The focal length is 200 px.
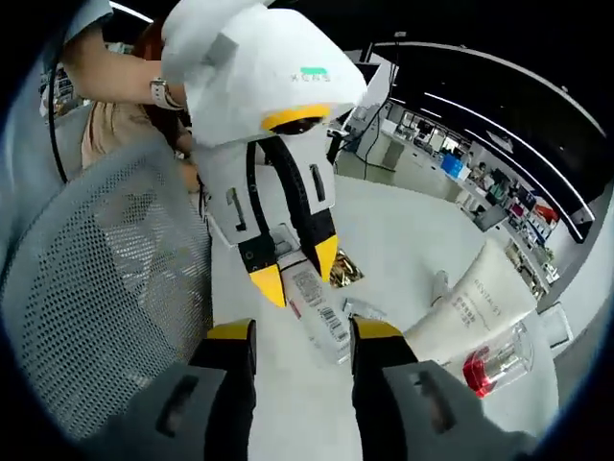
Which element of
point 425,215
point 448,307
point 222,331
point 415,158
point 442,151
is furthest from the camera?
point 442,151

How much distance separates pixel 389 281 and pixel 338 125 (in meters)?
0.437

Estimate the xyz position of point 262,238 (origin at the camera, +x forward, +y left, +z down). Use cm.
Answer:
(12.7, 2.7, 0.5)

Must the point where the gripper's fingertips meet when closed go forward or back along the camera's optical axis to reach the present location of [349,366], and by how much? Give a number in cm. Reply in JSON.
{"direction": "forward", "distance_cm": 5.6}

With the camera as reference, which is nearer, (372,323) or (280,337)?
(372,323)

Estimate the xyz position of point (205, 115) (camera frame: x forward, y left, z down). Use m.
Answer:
(0.064, 0.039, -0.045)

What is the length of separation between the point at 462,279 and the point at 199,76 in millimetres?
188

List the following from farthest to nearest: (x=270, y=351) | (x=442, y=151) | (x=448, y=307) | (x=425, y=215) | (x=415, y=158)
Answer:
(x=442, y=151), (x=415, y=158), (x=425, y=215), (x=270, y=351), (x=448, y=307)

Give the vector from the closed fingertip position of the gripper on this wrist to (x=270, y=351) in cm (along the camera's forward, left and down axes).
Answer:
(5.0, 4.6, 6.8)

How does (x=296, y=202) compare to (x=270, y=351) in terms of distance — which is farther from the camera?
(x=270, y=351)

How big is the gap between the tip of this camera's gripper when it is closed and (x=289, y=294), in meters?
0.028

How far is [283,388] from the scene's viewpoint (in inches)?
5.92

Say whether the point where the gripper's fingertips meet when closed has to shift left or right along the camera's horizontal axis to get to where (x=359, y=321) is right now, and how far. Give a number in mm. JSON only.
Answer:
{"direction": "right", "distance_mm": 18}

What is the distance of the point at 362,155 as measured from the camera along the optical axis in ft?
11.154

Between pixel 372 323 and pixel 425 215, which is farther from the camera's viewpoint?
pixel 425 215

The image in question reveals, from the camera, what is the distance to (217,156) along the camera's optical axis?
9.8 cm

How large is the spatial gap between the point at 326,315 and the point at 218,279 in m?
0.152

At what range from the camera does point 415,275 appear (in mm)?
338

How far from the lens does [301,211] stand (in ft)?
0.450

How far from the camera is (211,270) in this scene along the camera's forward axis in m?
0.248

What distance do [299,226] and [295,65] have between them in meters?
0.113

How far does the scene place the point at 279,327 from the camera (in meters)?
0.203

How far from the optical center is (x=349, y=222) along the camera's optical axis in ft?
1.337

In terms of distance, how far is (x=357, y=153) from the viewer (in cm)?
347.2

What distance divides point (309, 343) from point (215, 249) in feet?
0.562

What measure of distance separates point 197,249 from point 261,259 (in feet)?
0.507

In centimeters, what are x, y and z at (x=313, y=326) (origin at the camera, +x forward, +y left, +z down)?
(12.8, -0.6, 6.5)
